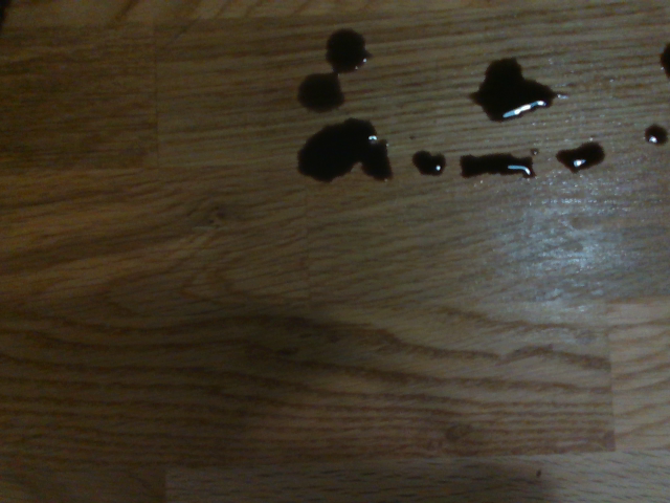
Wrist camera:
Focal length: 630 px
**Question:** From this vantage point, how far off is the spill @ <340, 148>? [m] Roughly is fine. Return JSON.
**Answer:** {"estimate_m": 0.18}

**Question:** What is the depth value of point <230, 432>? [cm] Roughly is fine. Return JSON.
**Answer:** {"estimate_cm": 17}

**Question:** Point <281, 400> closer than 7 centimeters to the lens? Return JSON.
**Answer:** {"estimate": false}

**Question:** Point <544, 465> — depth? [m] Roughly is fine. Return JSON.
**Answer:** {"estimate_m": 0.17}

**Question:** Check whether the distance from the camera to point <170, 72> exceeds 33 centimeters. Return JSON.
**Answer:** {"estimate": false}

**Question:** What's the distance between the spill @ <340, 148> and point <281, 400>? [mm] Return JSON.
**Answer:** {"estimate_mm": 71}

